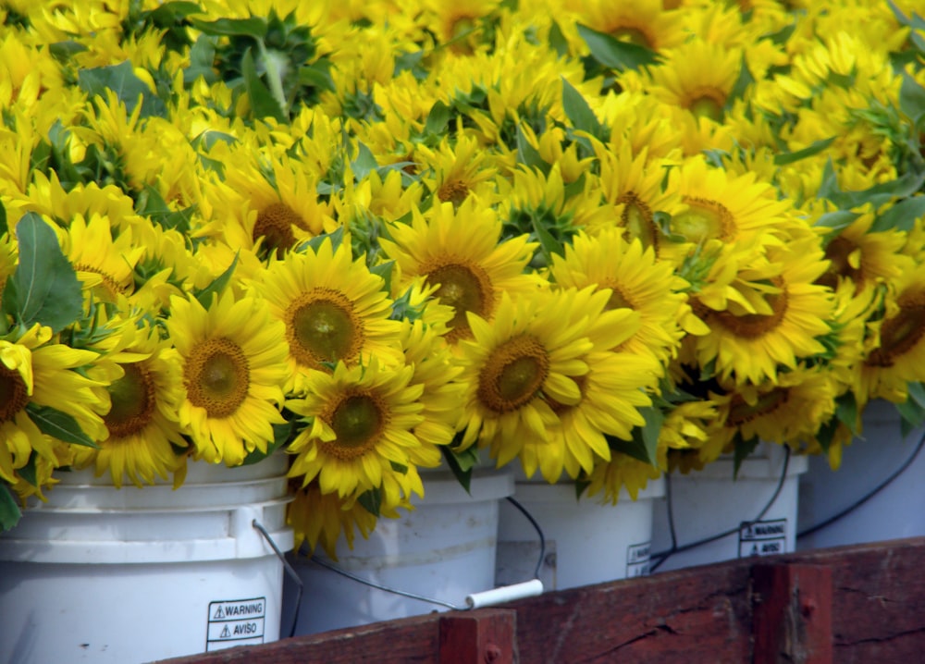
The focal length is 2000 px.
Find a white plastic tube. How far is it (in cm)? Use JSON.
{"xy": [505, 594], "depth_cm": 217.8}
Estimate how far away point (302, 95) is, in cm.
260.7
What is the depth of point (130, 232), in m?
2.003
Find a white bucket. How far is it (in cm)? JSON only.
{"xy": [410, 558], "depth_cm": 220.0}
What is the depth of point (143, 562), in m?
1.968
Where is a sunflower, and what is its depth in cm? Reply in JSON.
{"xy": [228, 375], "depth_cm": 199.0}
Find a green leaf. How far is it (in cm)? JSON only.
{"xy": [121, 88], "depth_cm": 240.7}
